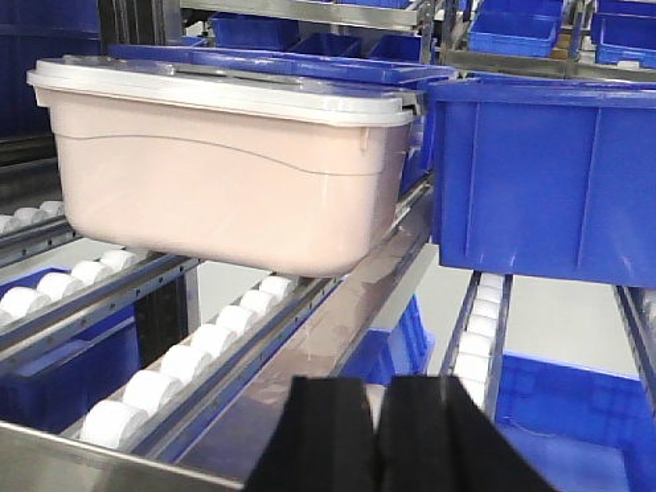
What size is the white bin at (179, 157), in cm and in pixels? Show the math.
Actual size ≈ 28.7 cm
Edge pixels: (55, 139), (397, 191)
Size in pixels = √((397 − 55)² + (191 − 139)²) = 346 px
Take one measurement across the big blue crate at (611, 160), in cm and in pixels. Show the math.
Actual size ≈ 17.1 cm
Edge pixels: (607, 282), (615, 84)
Size in pixels = √((615 − 607)² + (282 − 84)²) = 198 px
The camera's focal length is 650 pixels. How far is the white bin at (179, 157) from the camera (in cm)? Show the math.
Depth = focal length × actual size / size in pixels = 650 × 28.7 / 346 = 53.9 cm
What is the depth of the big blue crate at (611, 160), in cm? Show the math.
Depth = focal length × actual size / size in pixels = 650 × 17.1 / 198 = 56.1 cm
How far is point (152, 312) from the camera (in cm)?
99.4
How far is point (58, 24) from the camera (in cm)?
87.1
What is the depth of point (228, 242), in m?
0.535
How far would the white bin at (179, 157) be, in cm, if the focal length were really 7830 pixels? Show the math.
Depth = focal length × actual size / size in pixels = 7830 × 28.7 / 346 = 649.5 cm
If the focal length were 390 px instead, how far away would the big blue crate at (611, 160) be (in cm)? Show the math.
Depth = focal length × actual size / size in pixels = 390 × 17.1 / 198 = 33.7 cm
